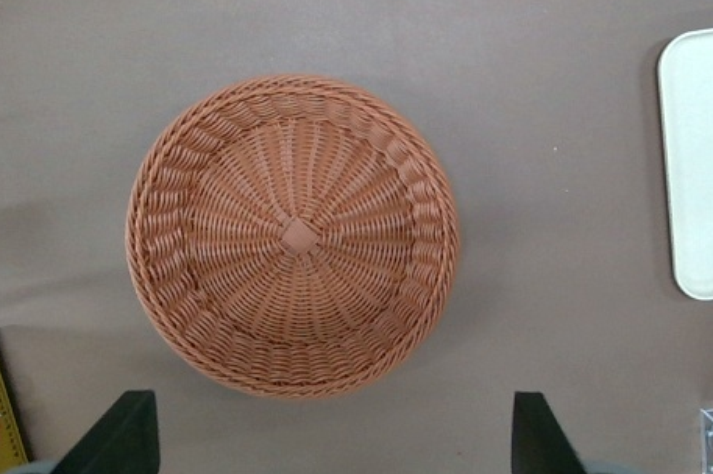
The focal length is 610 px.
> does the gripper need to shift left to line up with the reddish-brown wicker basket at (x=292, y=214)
yes
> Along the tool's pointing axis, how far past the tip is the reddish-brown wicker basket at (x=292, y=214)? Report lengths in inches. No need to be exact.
16
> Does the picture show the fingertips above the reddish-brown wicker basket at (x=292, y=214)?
no
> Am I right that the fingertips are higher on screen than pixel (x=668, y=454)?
yes
